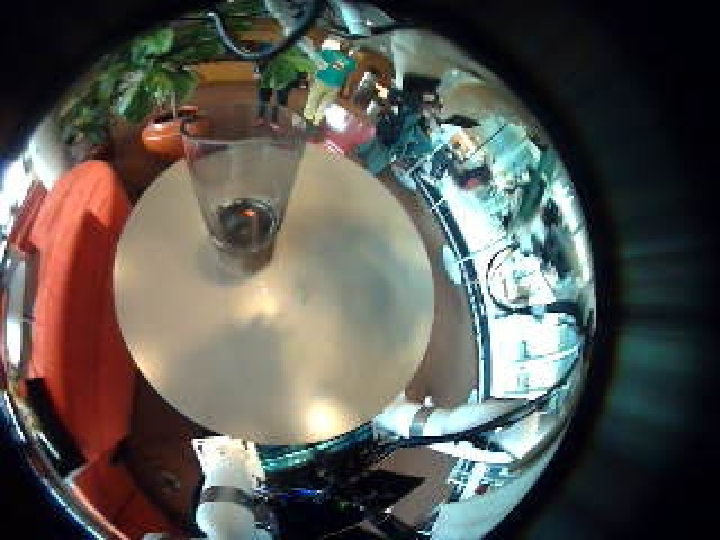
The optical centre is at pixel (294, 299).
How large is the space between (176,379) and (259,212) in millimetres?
301

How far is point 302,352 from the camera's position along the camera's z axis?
1.032ft

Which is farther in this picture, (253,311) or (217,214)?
(253,311)

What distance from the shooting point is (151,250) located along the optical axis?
0.910 feet

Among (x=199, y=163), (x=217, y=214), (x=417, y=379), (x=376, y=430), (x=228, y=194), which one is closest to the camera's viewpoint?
(x=199, y=163)

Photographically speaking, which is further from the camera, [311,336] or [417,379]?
[417,379]

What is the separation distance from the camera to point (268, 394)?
0.920ft

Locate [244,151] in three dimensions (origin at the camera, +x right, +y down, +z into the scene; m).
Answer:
(-0.029, -0.085, 0.075)

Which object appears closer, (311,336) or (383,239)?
(311,336)

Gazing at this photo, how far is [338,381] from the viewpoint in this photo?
31.9 centimetres

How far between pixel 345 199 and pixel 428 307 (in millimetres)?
424

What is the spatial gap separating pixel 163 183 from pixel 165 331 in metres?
0.384

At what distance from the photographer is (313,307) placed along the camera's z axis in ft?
1.121

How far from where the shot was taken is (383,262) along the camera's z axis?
426 mm

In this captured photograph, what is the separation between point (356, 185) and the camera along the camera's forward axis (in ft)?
1.585

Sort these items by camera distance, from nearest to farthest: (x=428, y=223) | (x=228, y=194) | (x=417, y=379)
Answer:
1. (x=228, y=194)
2. (x=417, y=379)
3. (x=428, y=223)

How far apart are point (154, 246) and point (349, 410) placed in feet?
1.784

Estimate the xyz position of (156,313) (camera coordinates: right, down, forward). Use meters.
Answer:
(-0.255, 0.027, 0.258)

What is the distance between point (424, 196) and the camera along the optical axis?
7.579 feet

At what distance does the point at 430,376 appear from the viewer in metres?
1.350

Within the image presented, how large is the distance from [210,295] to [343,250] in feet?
1.035

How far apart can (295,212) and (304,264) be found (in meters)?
0.142

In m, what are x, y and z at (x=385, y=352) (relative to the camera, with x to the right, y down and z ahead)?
(0.221, 0.127, 0.364)
